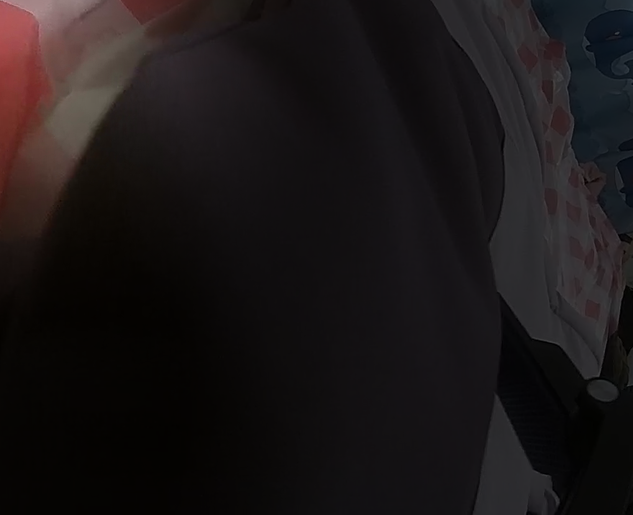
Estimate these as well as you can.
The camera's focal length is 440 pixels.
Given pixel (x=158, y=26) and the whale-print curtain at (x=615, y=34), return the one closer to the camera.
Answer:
Pixel (x=158, y=26).
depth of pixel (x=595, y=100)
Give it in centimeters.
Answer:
108.5 cm.
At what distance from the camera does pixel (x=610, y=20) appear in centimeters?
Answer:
86.7 cm.
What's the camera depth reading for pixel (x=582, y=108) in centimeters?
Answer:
112.7 cm.
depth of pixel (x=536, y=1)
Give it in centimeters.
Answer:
92.3 cm.
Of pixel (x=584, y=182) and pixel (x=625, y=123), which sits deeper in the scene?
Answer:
Pixel (x=584, y=182).
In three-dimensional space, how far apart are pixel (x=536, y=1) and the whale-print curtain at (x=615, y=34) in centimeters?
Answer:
24.9 cm.
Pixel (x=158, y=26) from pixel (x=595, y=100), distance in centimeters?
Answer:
136.6 cm.
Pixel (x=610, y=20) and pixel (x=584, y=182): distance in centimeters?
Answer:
59.8 cm.
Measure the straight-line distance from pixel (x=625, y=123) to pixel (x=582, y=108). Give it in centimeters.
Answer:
15.7 cm.
